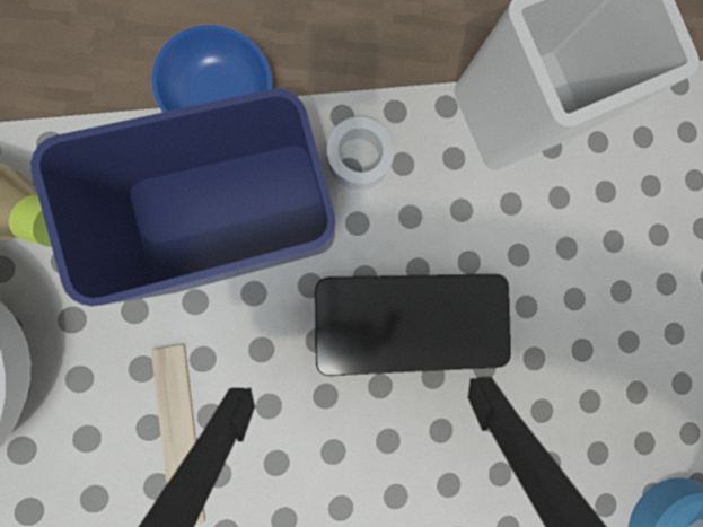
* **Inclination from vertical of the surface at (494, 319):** 90°
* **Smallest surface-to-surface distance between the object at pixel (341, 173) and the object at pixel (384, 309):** 6.6 centimetres
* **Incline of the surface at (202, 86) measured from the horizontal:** 0°
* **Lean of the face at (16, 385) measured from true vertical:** 16°
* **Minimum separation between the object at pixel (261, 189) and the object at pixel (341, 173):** 0.8 centimetres
